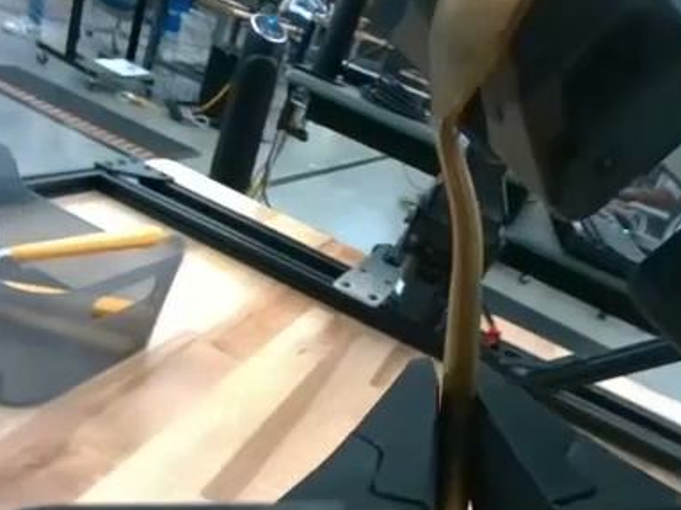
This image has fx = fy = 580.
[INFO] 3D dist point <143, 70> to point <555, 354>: 4563 millimeters
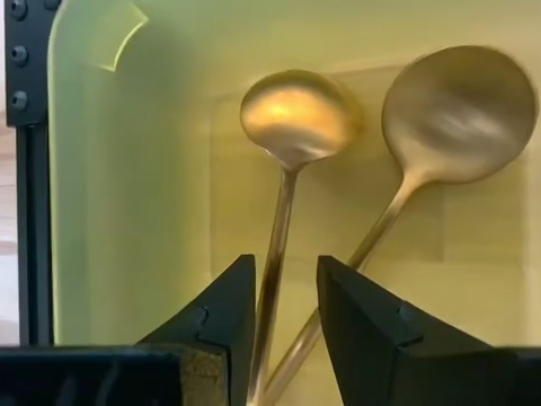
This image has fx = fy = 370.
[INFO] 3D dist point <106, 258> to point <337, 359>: 75 millimeters
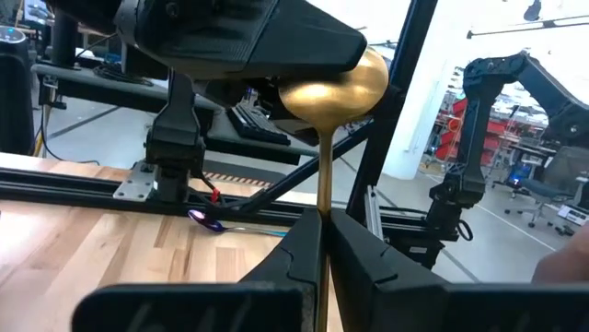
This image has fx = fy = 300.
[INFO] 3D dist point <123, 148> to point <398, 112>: 3129 millimeters
